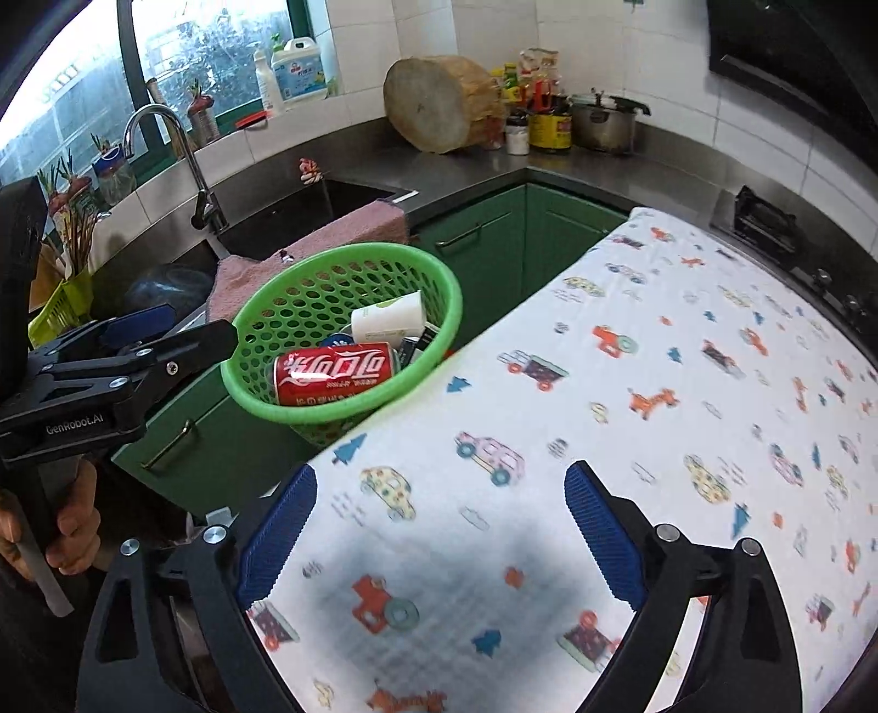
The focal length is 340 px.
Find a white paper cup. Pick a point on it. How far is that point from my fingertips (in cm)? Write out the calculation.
Where the fingertips would meet: at (440, 466), depth ≈ 12.9 cm
White paper cup: at (400, 318), depth ≈ 36.8 cm
Ahead = object depth − fingertip depth = 36.8 − 12.9 = 23.9 cm
Right of the fingertips ≈ -4.2 cm
Down from the fingertips ≈ -9.7 cm
Total distance = √(ahead² + right² + down²) = √(23.9² + (-4.2)² + (-9.7)²) = 26.1 cm
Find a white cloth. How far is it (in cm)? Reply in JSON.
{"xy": [480, 575], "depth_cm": 17.9}
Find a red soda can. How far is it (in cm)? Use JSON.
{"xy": [318, 374], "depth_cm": 27.7}
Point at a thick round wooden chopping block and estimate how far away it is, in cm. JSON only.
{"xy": [440, 102], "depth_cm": 64.3}
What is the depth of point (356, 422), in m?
0.27
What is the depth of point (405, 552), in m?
0.19
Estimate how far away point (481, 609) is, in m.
0.17
